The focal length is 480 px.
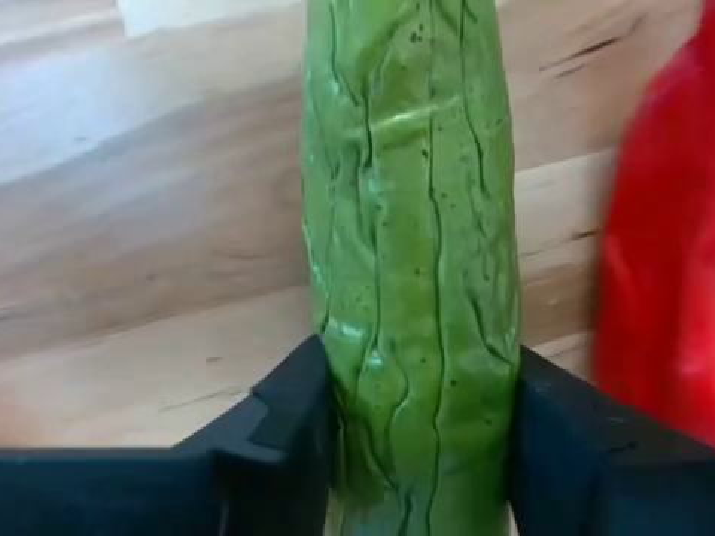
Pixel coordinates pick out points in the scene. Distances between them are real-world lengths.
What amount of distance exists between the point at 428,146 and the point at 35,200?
7.8 centimetres

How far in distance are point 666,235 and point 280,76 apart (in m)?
0.083

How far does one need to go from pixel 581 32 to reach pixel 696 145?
0.035 meters

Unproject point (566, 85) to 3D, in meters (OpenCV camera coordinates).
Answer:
(0.046, -0.040, 0.105)

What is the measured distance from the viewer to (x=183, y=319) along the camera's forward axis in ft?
0.346

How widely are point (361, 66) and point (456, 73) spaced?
0.58 inches

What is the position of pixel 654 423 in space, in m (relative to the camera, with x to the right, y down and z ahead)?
(0.041, 0.022, 0.064)

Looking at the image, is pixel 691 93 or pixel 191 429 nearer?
pixel 691 93

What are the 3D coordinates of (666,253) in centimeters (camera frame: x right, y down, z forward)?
(6.2, -0.3, 9.3)

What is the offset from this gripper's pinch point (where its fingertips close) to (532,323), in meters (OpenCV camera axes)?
(0.029, -0.006, 0.008)

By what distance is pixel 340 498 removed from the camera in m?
0.086

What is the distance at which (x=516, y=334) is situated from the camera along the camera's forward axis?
0.082 meters

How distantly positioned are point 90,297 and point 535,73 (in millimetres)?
106

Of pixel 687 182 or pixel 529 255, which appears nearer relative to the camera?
pixel 687 182

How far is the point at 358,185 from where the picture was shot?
0.253ft

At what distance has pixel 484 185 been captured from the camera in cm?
7.6

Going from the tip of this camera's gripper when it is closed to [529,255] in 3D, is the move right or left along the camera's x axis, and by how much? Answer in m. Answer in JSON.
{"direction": "right", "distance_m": 0.027}

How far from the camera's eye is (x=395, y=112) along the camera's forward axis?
2.91 inches

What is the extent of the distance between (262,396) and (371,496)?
29mm

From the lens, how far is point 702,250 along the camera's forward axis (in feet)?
0.293

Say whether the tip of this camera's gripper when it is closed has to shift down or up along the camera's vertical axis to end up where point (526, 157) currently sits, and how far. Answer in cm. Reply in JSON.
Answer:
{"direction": "up", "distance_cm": 4.5}

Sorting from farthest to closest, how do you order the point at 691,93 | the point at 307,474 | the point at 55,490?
1. the point at 691,93
2. the point at 307,474
3. the point at 55,490

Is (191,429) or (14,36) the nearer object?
(14,36)

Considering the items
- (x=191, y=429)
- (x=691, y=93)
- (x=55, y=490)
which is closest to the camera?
(x=55, y=490)

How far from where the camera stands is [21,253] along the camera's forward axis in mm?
98

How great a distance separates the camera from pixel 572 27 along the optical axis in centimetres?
10.2

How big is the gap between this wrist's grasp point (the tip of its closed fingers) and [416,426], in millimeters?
30
